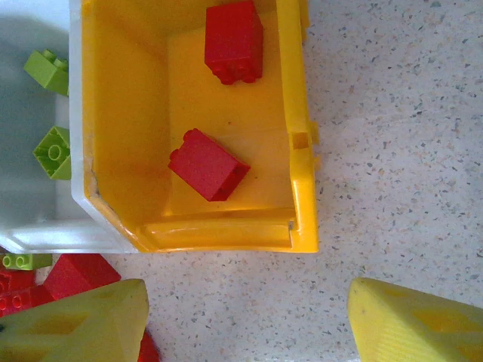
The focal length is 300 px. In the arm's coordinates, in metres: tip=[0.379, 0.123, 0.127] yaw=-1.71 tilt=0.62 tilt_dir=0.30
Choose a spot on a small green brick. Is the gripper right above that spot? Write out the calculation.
Small green brick: at (23, 262)
Going straight down, the gripper lands at: (288, 256)
Gap right in the image ≈ -0.226 m
Gap up in the image ≈ -0.016 m
Image right, in the arm's axes = (cos(yaw), sin(yaw)) = (cos(-1.71), sin(-1.71)) = (-0.139, -0.990)
Image up, in the arm's axes = (-sin(yaw), cos(yaw)) = (0.990, -0.139)
Move = gap right × image right + gap up × image up = -0.226 × (-0.139, -0.990) + (-0.016) × (0.990, -0.139) = (0.016, 0.226) m
Target = tip + move = (0.379, 0.123) + (0.016, 0.226) = (0.395, 0.349) m
Length of the move = √(0.016² + 0.226²) = 0.227 m
Lined up (within 0.02 m)? 0.227 ≥ 0.02, so no
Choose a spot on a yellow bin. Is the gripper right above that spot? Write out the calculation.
Yellow bin: at (149, 88)
Going straight down, the gripper lands at: (288, 256)
Gap right in the image ≈ -0.096 m
Gap up in the image ≈ 0.114 m
Image right, in the arm's axes = (cos(yaw), sin(yaw)) = (cos(-1.71), sin(-1.71)) = (-0.139, -0.990)
Image up, in the arm's axes = (-sin(yaw), cos(yaw)) = (0.990, -0.139)
Move = gap right × image right + gap up × image up = -0.096 × (-0.139, -0.990) + 0.114 × (0.990, -0.139) = (0.126, 0.079) m
Target = tip + move = (0.379, 0.123) + (0.126, 0.079) = (0.505, 0.202) m
Length of the move = √(0.126² + 0.079²) = 0.149 m
Lined up (within 0.02 m)? 0.149 ≥ 0.02, so no
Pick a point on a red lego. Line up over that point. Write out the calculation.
Red lego: at (234, 41)
Going straight down, the gripper lands at: (288, 256)
Gap right in the image ≈ -0.030 m
Gap up in the image ≈ 0.133 m
Image right, in the arm's axes = (cos(yaw), sin(yaw)) = (cos(-1.71), sin(-1.71)) = (-0.139, -0.990)
Image up, in the arm's axes = (-sin(yaw), cos(yaw)) = (0.990, -0.139)
Move = gap right × image right + gap up × image up = -0.030 × (-0.139, -0.990) + 0.133 × (0.990, -0.139) = (0.136, 0.011) m
Target = tip + move = (0.379, 0.123) + (0.136, 0.011) = (0.515, 0.134) m
Length of the move = √(0.136² + 0.011²) = 0.136 m
Lined up already (within 0.02 m)? 0.136 ≥ 0.02, so no
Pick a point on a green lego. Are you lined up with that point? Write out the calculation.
Green lego: at (49, 69)
Going straight down, the gripper lands at: (288, 256)
Gap right in the image ≈ -0.186 m
Gap up in the image ≈ 0.140 m
Image right, in the arm's axes = (cos(yaw), sin(yaw)) = (cos(-1.71), sin(-1.71)) = (-0.139, -0.990)
Image up, in the arm's axes = (-sin(yaw), cos(yaw)) = (0.990, -0.139)
Move = gap right × image right + gap up × image up = -0.186 × (-0.139, -0.990) + 0.140 × (0.990, -0.139) = (0.164, 0.165) m
Target = tip + move = (0.379, 0.123) + (0.164, 0.165) = (0.543, 0.288) m
Length of the move = √(0.164² + 0.165²) = 0.233 m
Lined up (within 0.02 m)? 0.233 ≥ 0.02, so no
